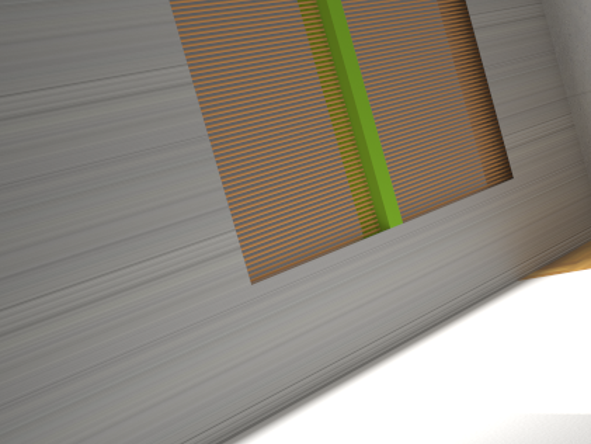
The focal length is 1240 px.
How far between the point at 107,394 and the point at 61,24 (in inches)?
66.5

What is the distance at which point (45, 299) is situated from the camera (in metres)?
5.50

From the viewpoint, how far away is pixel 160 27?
627 cm

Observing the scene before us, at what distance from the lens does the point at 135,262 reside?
19.4 feet

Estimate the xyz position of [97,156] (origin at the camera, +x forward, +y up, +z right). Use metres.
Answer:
(5.84, 0.30, -0.90)

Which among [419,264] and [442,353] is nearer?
[442,353]

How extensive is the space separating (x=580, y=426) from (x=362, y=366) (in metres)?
2.51

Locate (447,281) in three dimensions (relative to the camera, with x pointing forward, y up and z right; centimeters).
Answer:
(773, -37, 95)

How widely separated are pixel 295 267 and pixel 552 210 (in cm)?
287

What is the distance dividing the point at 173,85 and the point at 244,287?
1079mm

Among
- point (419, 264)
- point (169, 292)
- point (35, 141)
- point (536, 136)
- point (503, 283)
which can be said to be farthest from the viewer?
point (536, 136)

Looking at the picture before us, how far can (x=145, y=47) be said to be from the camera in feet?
20.3

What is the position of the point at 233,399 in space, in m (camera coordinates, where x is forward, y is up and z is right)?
(6.21, -0.88, -0.30)

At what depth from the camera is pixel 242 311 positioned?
6358 millimetres

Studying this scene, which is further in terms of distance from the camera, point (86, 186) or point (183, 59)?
point (183, 59)

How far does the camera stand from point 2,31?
557cm

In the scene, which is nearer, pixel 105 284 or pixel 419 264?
pixel 105 284

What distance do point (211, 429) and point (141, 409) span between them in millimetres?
442

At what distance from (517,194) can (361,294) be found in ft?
6.42

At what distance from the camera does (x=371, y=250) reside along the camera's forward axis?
7.22 meters

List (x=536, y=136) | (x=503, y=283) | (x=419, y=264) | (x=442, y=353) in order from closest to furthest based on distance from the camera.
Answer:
(x=442, y=353) < (x=419, y=264) < (x=503, y=283) < (x=536, y=136)

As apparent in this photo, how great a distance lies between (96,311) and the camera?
18.6ft

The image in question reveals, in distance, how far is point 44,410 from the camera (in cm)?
540
